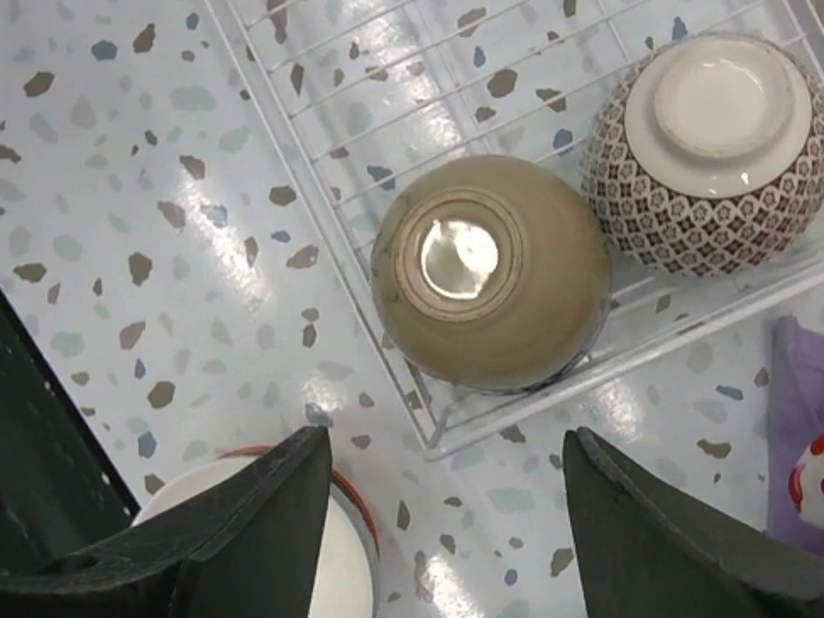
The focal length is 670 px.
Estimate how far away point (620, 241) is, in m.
0.32
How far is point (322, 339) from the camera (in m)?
0.40
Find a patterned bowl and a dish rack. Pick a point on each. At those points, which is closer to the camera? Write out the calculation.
Patterned bowl: at (709, 151), depth ≈ 26.5 cm
Dish rack: at (393, 61), depth ≈ 38.8 cm
Depths: 26.5 < 38.8
Closer to the camera: patterned bowl
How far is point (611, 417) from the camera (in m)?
0.39
